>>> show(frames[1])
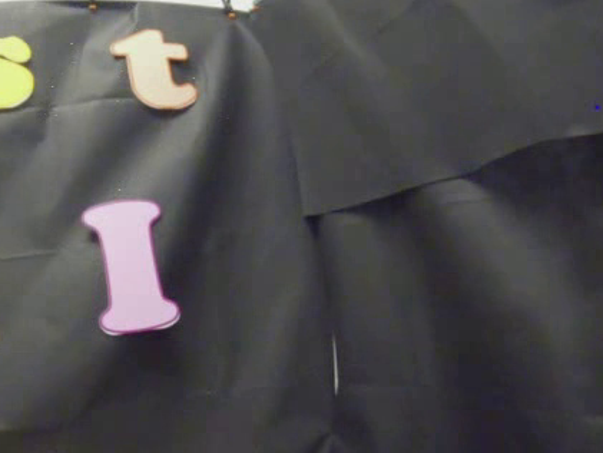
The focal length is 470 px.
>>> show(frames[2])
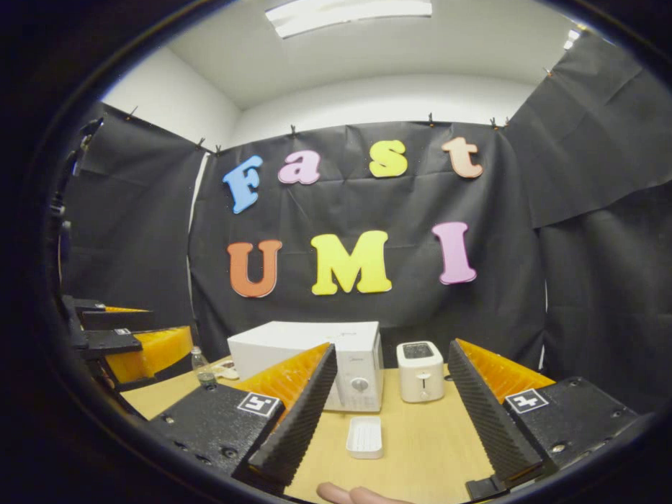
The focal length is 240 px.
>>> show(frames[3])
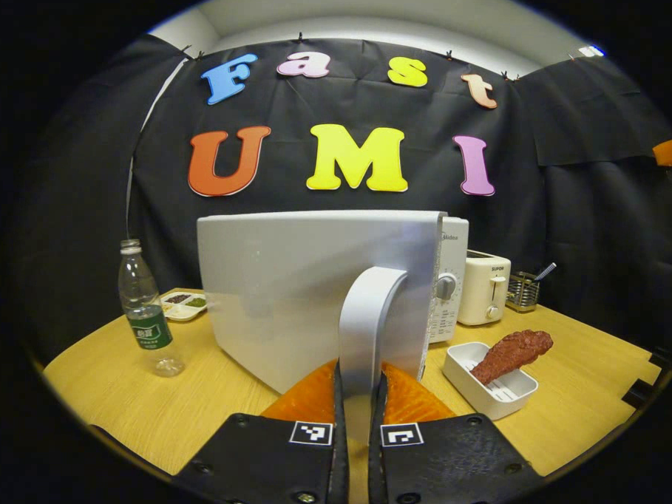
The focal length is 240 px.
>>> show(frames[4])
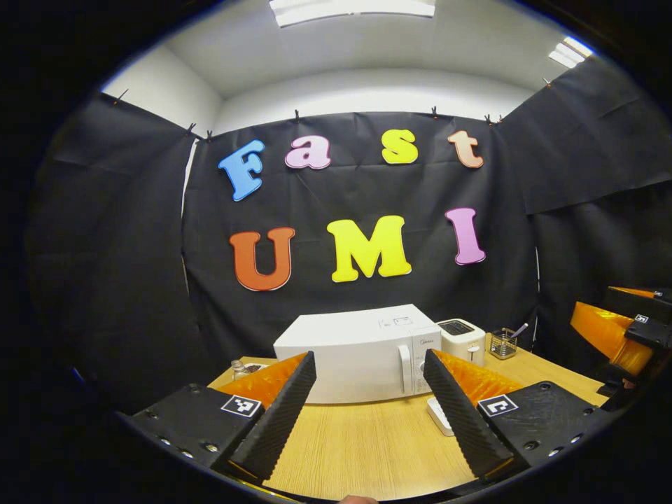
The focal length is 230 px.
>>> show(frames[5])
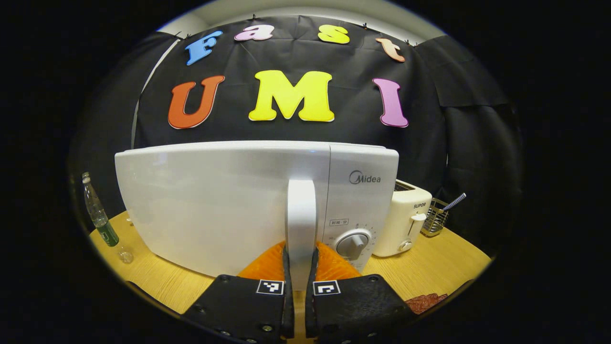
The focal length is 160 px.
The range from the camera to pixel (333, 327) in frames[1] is 1051 mm.
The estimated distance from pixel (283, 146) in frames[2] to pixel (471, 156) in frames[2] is 1042 mm.
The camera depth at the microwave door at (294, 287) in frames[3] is 164 mm.
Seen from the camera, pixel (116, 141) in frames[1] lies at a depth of 936 mm.
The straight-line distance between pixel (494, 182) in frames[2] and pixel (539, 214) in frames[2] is 285 mm.
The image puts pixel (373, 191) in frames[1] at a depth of 955 mm.
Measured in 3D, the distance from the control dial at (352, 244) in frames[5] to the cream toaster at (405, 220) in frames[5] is 157 mm.
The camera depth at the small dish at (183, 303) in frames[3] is 493 mm.
